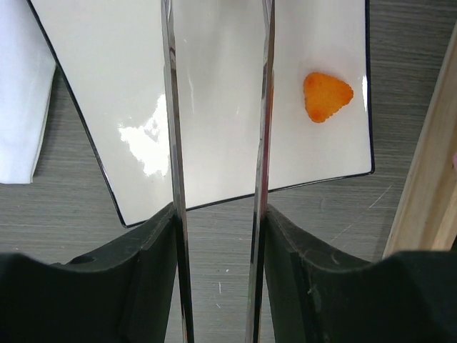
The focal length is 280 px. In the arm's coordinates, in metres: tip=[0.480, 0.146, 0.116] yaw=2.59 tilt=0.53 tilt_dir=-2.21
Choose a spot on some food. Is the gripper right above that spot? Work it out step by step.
Food: pixel (327, 93)
Spot straight below the gripper: (217, 162)
Gap right in the picture ≈ 0.078 m
Gap up in the picture ≈ 0.054 m
Picture right, in the arm's axes = (cos(yaw), sin(yaw)) = (cos(2.59), sin(2.59)) = (-0.852, 0.524)
Picture up, in the arm's axes = (-sin(yaw), cos(yaw)) = (-0.524, -0.852)
Move = gap right · picture right + gap up · picture up = 0.078 · (-0.852, 0.524) + 0.054 · (-0.524, -0.852) = (-0.095, -0.005) m
Target = tip + move = (0.480, 0.146) + (-0.095, -0.005) = (0.385, 0.141) m
Distance to move = √((-0.095)² + (-0.005)²) = 0.095 m
Lined up (within 0.02 m)? 0.095 ≥ 0.02, so no
